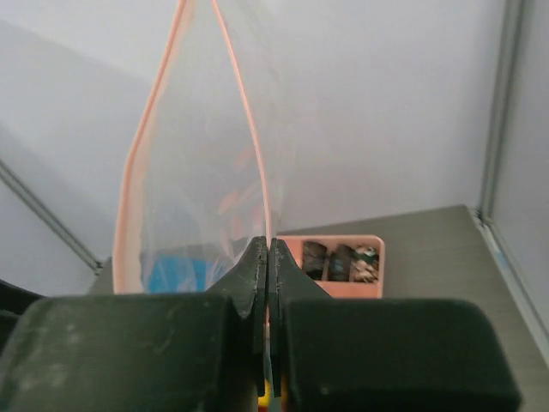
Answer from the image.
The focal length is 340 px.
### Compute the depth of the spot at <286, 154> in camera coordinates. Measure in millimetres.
The spot at <286, 154> sits about 794 millimetres away.

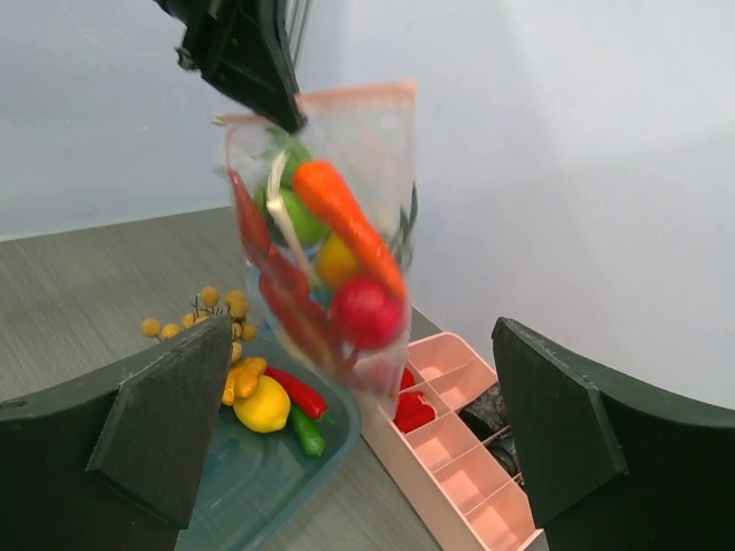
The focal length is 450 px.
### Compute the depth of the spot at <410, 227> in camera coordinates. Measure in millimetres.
The spot at <410, 227> sits about 364 millimetres away.

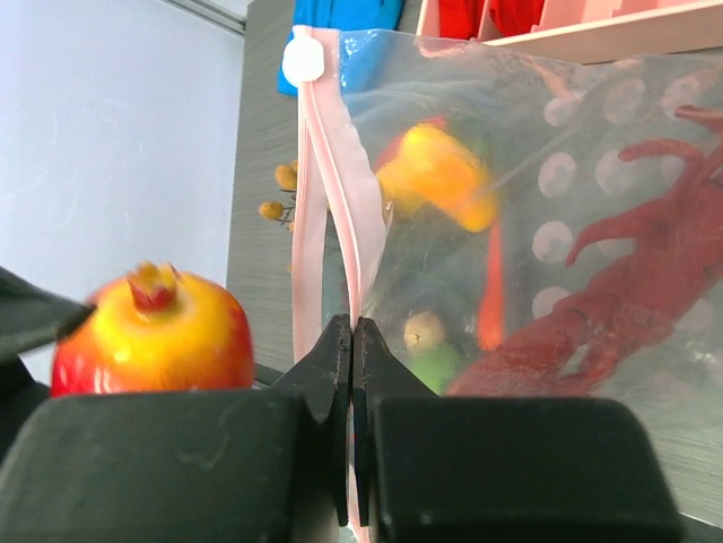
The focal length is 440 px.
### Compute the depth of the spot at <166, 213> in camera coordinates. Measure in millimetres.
The spot at <166, 213> sits about 871 millimetres away.

